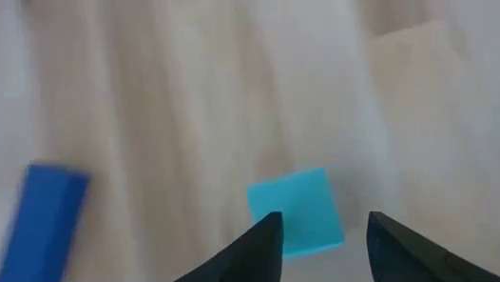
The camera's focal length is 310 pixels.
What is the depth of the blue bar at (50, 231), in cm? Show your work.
Real span ≈ 2.8 cm
Opposite edges: (13, 221), (72, 237)
Span in the image = sqrt((72 - 13)^2 + (237 - 221)^2) = 61 px
Depth = focal length * real span / span in the image = 310 * 2.8 / 61 = 14.2 cm
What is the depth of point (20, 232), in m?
0.149
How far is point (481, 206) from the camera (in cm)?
12.9
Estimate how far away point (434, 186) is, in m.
0.133
